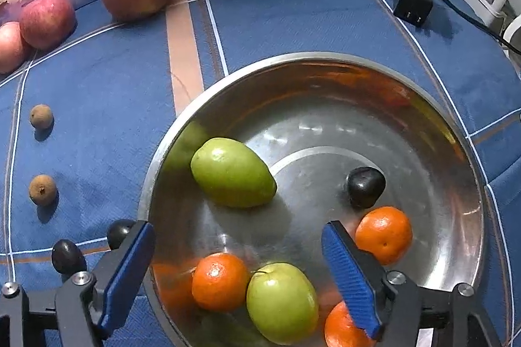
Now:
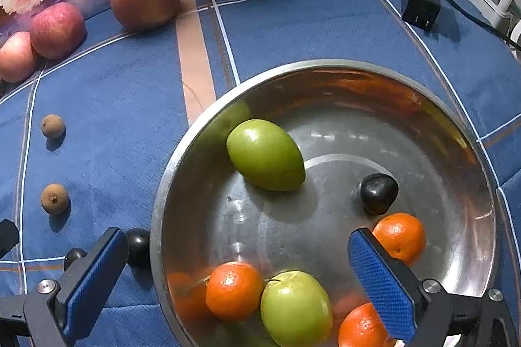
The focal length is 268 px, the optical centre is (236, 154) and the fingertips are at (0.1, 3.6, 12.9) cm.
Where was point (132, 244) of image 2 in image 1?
[120, 235]
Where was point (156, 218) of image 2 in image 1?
[142, 209]
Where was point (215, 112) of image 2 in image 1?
[202, 104]
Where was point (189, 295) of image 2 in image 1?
[175, 286]
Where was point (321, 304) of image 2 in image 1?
[307, 297]
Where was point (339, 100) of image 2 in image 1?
[327, 93]
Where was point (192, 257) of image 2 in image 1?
[178, 248]
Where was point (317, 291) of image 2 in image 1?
[303, 284]
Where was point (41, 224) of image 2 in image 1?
[29, 215]
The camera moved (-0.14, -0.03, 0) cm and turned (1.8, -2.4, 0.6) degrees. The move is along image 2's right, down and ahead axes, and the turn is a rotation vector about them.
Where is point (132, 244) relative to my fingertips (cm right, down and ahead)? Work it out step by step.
In image 1: (120, 235)
Lens distortion: too large to triangulate
Depth by eye ≈ 15.8 cm
Right of the camera ≈ -6.7 cm
Down from the camera ≈ 5.9 cm
Offset = (right, down, depth) - fingertips = (-6.7, 5.9, 15.8) - (0.1, 3.6, 12.9) = (-6.8, 2.3, 2.9) cm
Would the fingertips close on that exact spot? no
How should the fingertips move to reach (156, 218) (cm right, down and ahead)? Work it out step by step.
In image 1: (142, 209)
Lens distortion: small
Without the rotation = (142, 209) rotated by (-1.8, 2.4, -0.6) degrees = (154, 218)
Disparity in x = 154 - 156 = -2 px, too small to triangulate
Depth by eye ≈ 15.2 cm
Right of the camera ≈ -4.8 cm
Down from the camera ≈ 3.9 cm
Offset = (right, down, depth) - fingertips = (-4.8, 3.9, 15.2) - (0.1, 3.6, 12.9) = (-4.9, 0.3, 2.3) cm
Would the fingertips close on that exact spot? no
